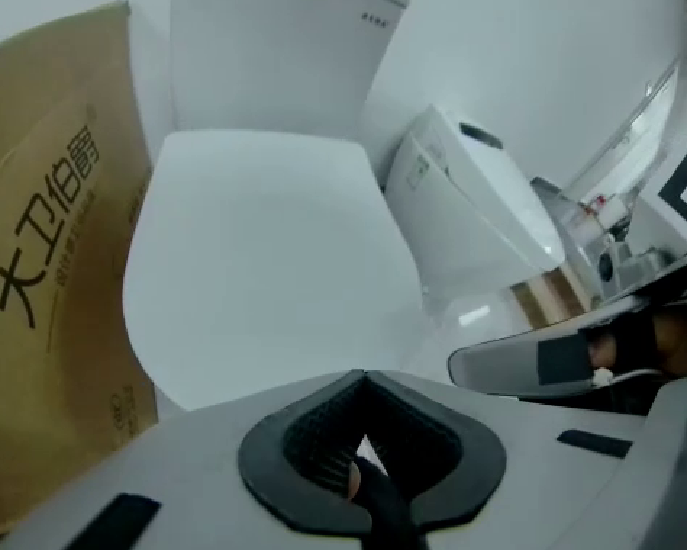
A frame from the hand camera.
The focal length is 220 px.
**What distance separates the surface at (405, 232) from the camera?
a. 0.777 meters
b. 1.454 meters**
a

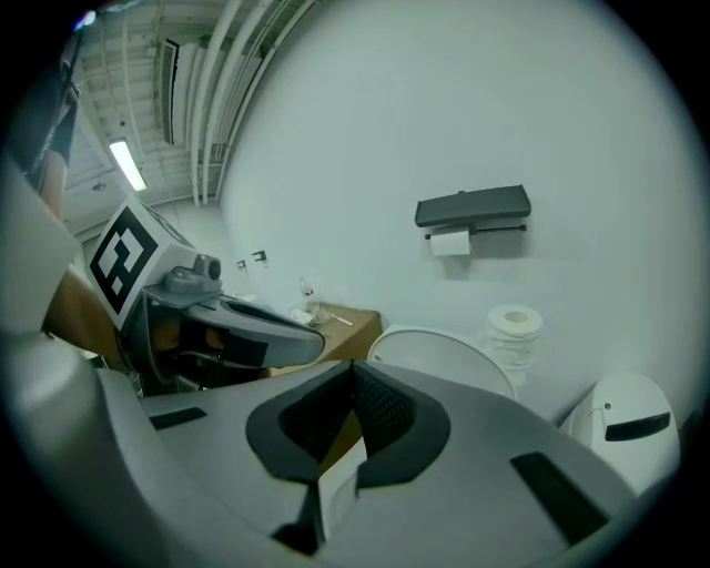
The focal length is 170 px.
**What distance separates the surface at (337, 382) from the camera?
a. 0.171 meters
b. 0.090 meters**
b

